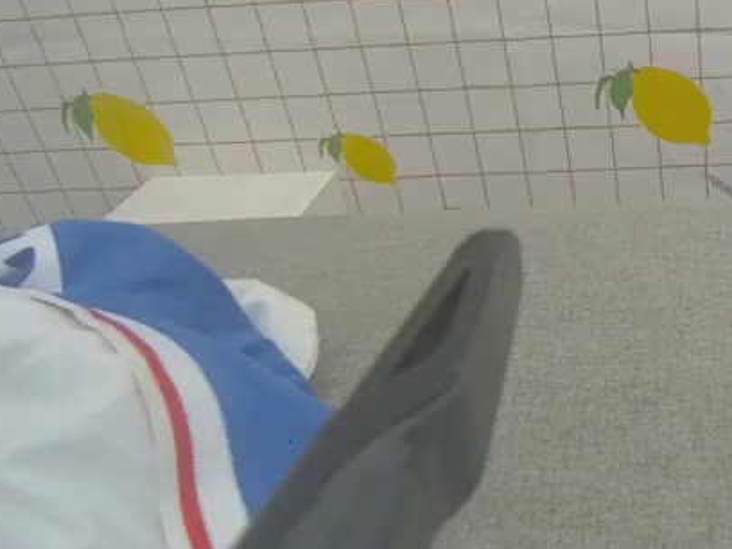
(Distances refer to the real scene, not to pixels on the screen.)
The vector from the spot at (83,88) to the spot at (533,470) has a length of 0.90 m.
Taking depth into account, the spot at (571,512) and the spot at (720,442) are 0.05 m apart.
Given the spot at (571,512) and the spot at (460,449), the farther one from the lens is the spot at (571,512).
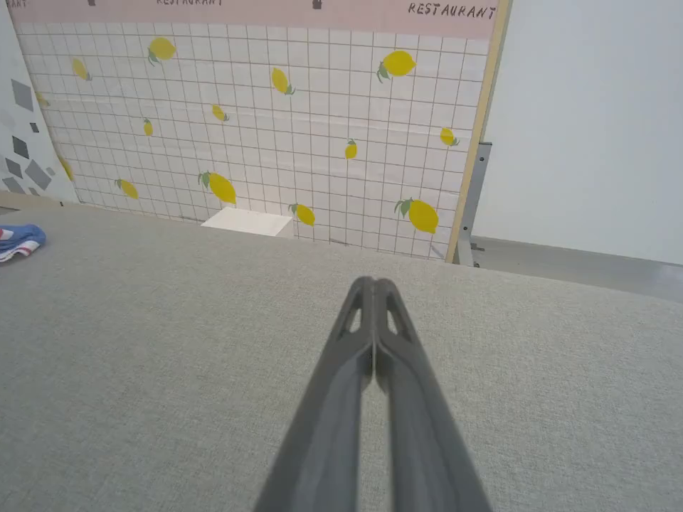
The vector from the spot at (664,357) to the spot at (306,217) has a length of 0.84 m.
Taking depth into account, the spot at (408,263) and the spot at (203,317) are 0.25 m apart.
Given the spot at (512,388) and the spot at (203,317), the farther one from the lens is the spot at (203,317).
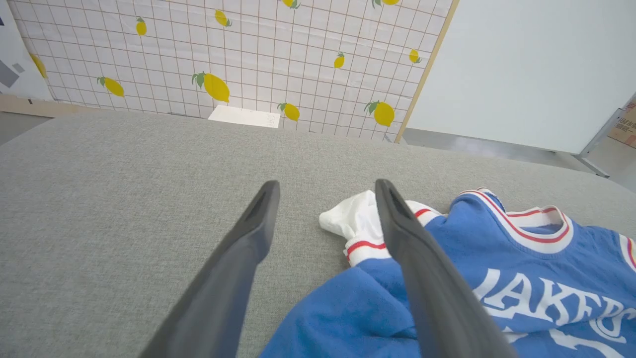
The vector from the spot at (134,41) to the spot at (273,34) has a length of 0.41 m.
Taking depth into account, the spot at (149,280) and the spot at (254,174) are 0.13 m apart.
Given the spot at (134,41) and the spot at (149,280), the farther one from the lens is the spot at (134,41).
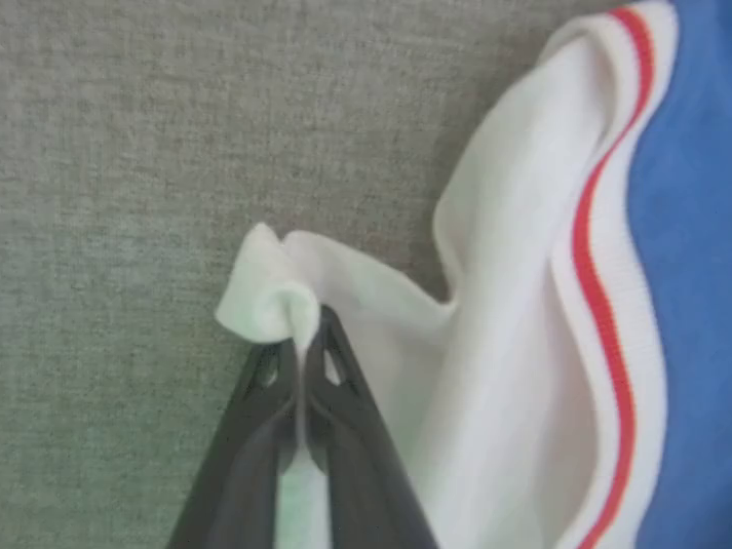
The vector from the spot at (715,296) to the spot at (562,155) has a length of 0.05 m.
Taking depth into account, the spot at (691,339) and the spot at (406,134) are 0.07 m apart.
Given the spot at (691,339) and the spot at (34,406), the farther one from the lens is the spot at (691,339).
